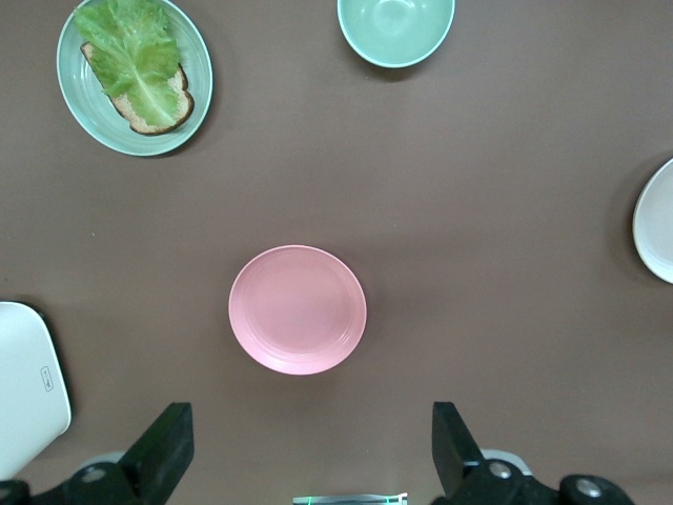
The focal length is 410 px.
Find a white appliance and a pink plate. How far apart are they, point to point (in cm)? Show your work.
White appliance: at (26, 389), depth ≈ 56.3 cm
Pink plate: at (298, 309), depth ≈ 60.7 cm
Offset across the image ≈ 38.9 cm
Depth offset = 60.7 - 56.3 = 4.4 cm
Total distance = √(offset across the image² + depth offset²) = √(38.9² + 4.4²) = 39.1 cm
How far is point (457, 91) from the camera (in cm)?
53.0
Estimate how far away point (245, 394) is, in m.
0.65
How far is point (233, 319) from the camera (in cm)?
59.2
